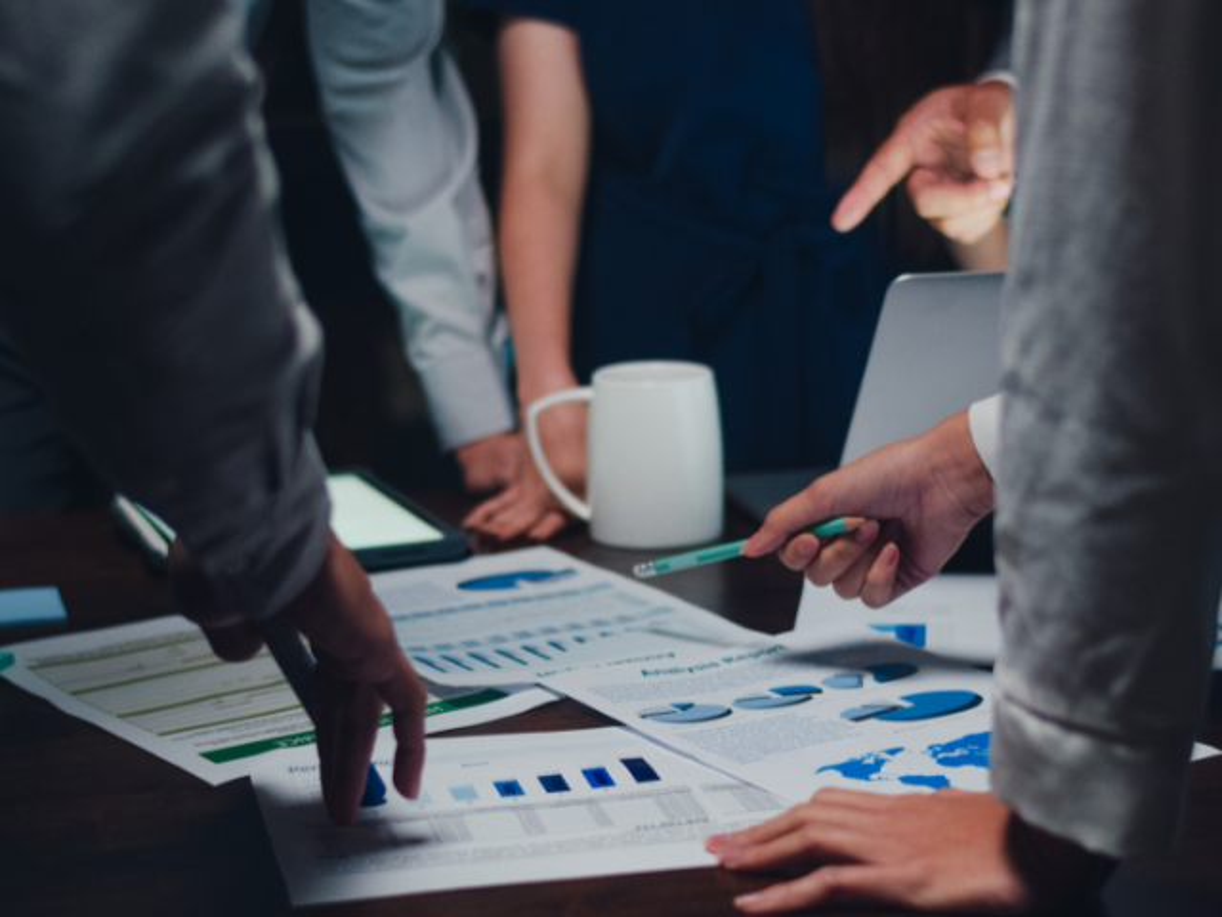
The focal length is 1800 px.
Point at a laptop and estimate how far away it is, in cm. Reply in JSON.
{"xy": [907, 375], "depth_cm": 103.4}
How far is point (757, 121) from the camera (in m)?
1.43
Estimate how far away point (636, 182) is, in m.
1.49
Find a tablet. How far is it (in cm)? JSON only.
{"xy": [352, 524], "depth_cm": 117.9}
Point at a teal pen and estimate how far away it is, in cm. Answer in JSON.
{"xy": [736, 549], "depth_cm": 99.2}
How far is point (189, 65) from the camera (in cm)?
63.3
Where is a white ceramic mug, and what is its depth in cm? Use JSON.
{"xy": [646, 455], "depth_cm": 112.9}
